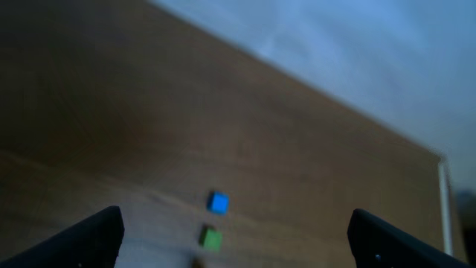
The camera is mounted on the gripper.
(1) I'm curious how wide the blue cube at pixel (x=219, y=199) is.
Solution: 3.2 cm
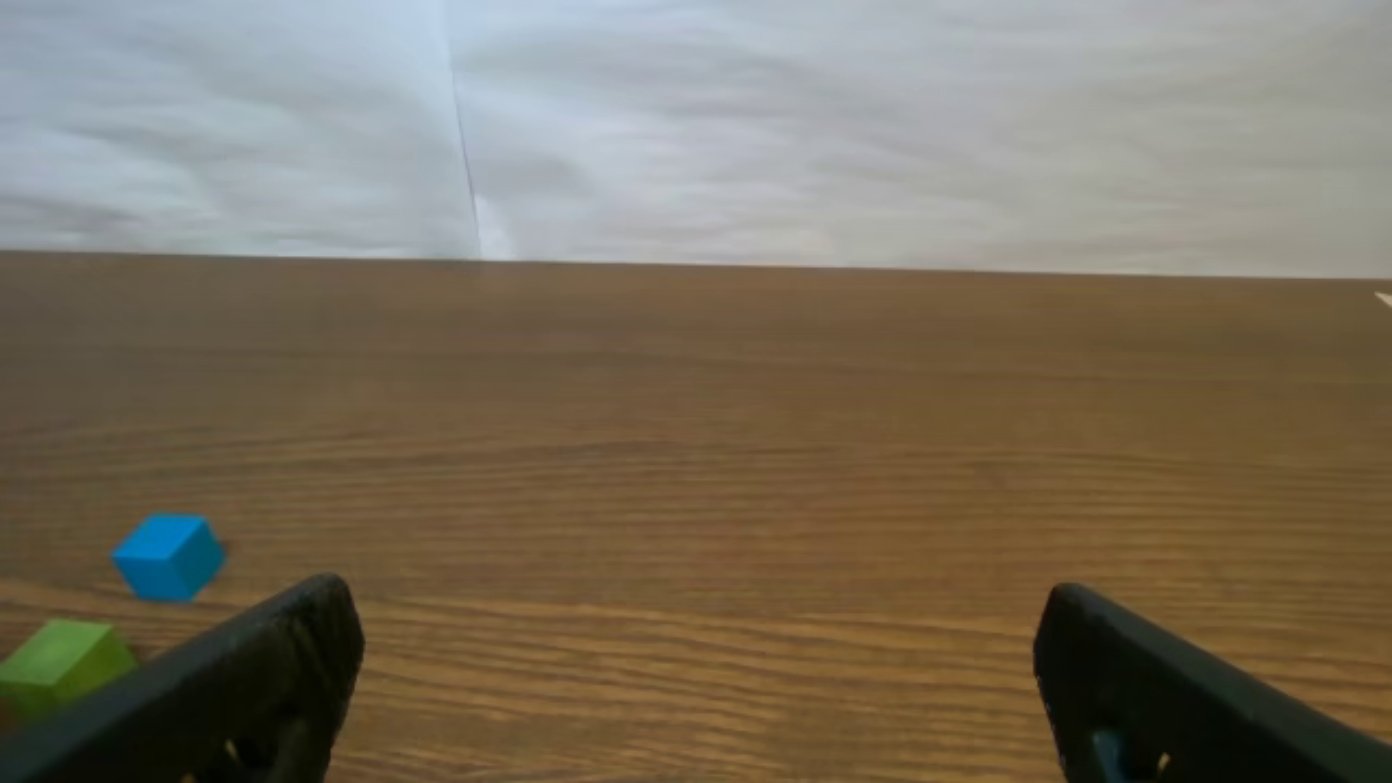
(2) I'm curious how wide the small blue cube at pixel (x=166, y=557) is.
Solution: 4.1 cm
